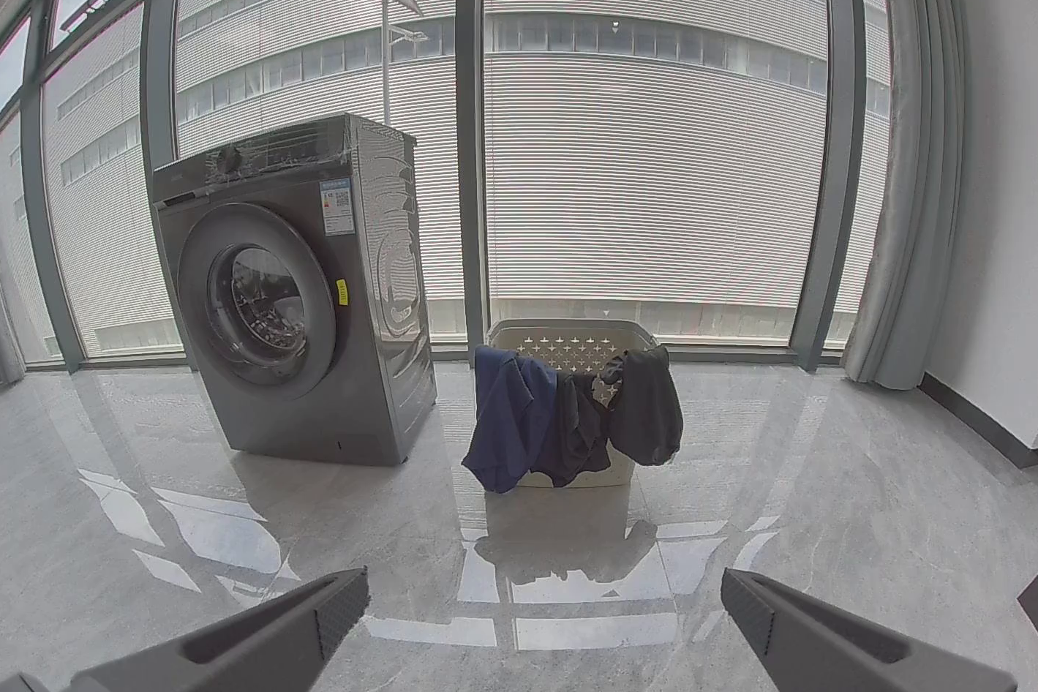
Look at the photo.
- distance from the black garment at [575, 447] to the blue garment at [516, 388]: 0.169 m
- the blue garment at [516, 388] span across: 0.145 m
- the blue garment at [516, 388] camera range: 0.721 m
